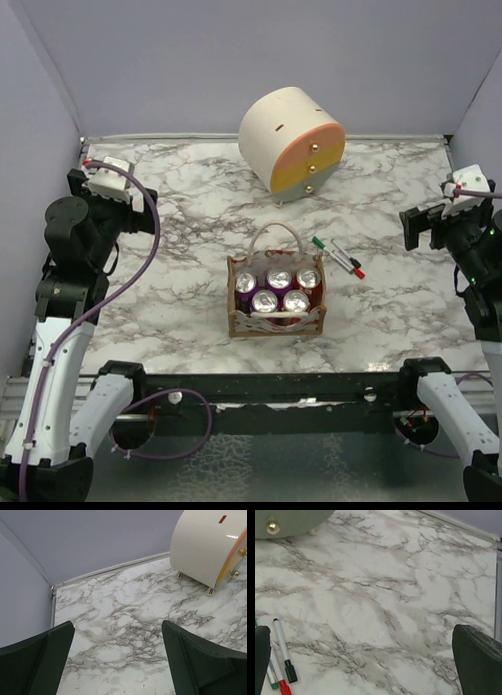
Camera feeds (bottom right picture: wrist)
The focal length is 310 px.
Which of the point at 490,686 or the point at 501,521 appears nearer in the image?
the point at 490,686

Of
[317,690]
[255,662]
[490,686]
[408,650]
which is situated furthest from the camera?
[408,650]

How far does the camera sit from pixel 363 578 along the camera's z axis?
0.572 metres

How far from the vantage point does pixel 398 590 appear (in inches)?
22.94

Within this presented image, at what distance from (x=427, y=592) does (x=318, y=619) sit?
0.220 m

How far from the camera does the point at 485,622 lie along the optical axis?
1.978 feet

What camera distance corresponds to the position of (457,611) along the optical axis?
59.7 centimetres

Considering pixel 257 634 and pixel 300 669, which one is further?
pixel 300 669

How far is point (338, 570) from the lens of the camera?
1.859ft

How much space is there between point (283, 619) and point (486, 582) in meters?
0.422

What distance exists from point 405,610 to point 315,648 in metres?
0.179

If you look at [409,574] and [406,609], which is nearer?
[406,609]

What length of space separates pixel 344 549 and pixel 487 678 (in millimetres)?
513

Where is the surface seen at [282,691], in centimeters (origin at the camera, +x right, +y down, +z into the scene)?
(-13.6, 12.6, 43.6)

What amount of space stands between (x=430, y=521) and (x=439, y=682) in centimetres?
36.7

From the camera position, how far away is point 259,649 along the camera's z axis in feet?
0.434

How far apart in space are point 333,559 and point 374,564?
80 millimetres

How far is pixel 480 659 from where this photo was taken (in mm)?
113

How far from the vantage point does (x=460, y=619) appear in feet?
1.936

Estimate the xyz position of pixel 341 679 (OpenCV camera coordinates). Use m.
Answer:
(-0.056, 0.119, 0.476)

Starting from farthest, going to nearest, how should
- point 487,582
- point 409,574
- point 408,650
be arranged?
1. point 487,582
2. point 409,574
3. point 408,650

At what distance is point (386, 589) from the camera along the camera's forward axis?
576mm

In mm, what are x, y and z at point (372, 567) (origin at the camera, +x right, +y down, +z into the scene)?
(-12, -67, 589)
